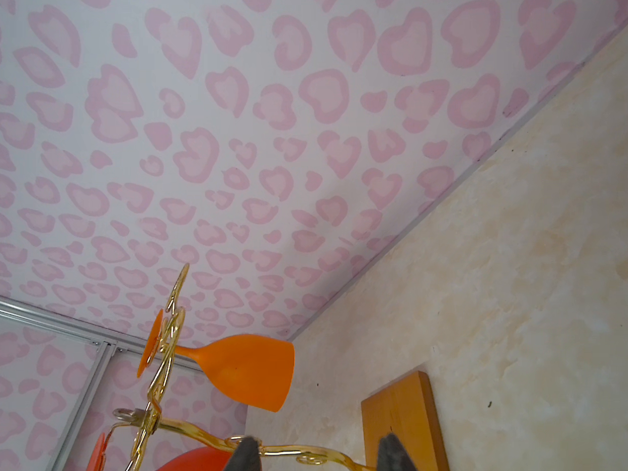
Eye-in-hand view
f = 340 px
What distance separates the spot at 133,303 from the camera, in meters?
0.819 m
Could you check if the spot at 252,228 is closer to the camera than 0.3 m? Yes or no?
No
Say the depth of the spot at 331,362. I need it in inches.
25.7 in
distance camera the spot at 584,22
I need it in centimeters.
43.5 cm
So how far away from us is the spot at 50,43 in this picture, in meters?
0.475 m
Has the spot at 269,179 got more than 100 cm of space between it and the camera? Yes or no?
No
